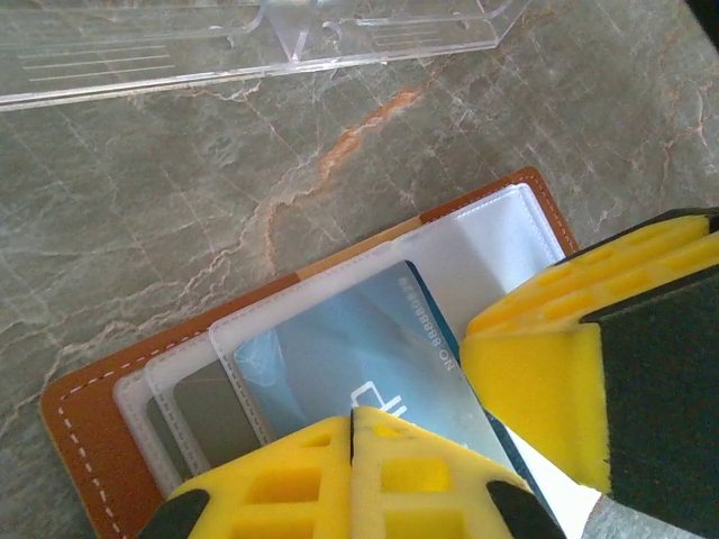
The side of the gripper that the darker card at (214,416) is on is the left.
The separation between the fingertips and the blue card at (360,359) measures 0.7 in.
